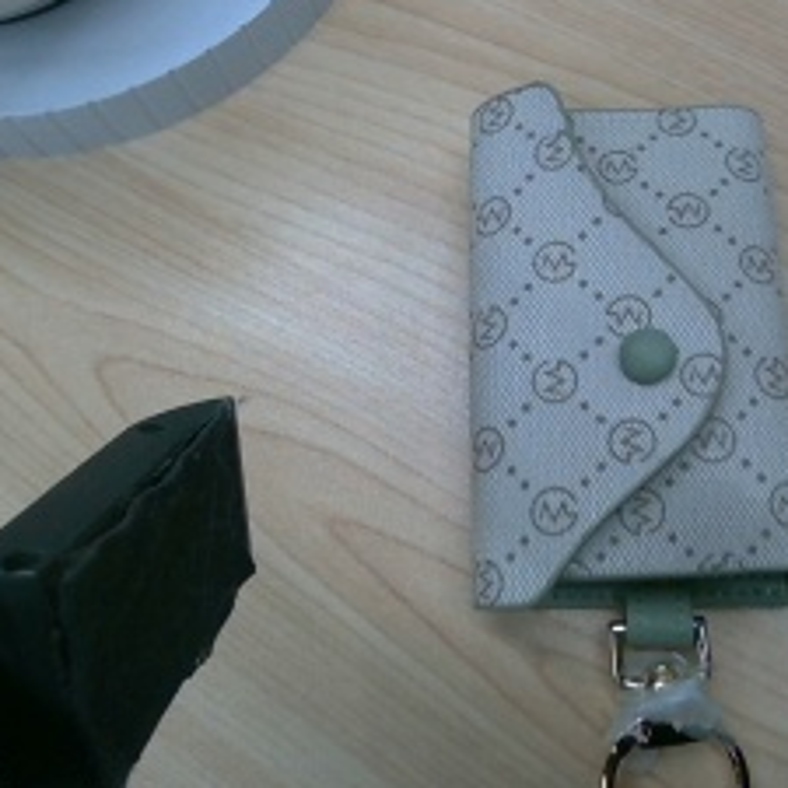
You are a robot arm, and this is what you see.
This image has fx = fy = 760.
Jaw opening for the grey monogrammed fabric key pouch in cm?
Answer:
6.2 cm
